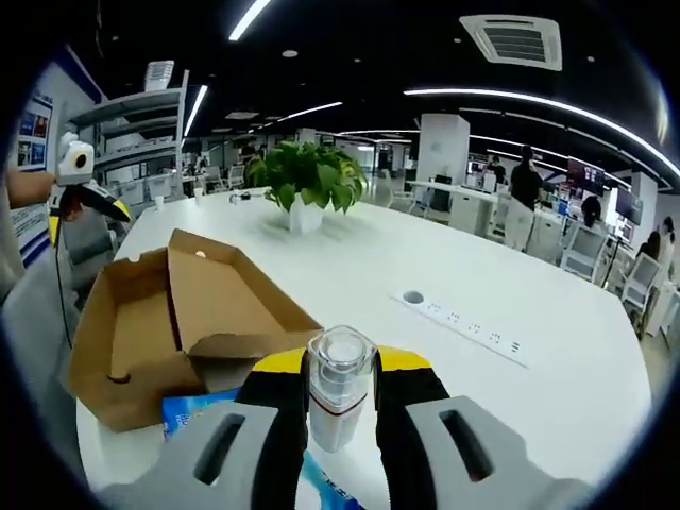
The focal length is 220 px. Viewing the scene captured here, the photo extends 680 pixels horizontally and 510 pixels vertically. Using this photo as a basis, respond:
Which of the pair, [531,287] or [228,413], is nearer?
[228,413]

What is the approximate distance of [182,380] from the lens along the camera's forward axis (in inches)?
5.35

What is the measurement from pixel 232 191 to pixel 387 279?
4.979ft

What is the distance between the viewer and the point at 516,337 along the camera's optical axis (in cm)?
27.0

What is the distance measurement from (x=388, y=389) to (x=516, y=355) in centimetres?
32.0

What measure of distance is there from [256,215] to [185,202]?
0.796 meters

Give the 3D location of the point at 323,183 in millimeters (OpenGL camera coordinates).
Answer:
(-47, 179, -573)

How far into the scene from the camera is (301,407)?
60mm

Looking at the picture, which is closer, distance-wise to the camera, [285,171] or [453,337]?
[453,337]

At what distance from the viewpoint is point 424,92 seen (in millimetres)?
3191

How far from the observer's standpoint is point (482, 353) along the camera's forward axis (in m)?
0.253

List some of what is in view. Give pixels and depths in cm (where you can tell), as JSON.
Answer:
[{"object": "white table", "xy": [478, 266], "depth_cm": 52.0}, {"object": "blue soft pack", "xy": [179, 408]}, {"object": "small clear-capped bottle", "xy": [340, 388]}]

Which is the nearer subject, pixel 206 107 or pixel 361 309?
pixel 361 309

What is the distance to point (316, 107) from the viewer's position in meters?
4.804

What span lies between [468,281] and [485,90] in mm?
3881

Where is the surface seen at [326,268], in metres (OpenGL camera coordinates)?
(-0.032, -0.037, -0.484)

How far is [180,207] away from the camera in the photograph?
3.553 feet

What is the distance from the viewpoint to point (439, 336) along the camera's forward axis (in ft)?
0.967
